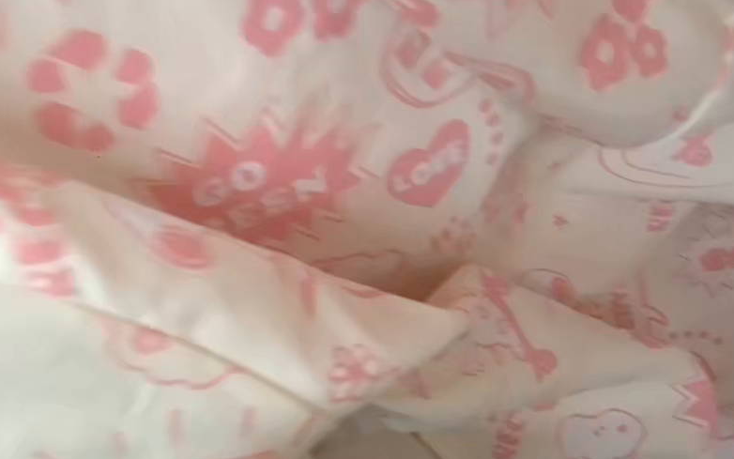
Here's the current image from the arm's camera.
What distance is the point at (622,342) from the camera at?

254 mm

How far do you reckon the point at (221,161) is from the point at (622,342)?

171 mm

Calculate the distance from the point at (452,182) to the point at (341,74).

60 mm

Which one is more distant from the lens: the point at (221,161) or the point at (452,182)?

The point at (452,182)

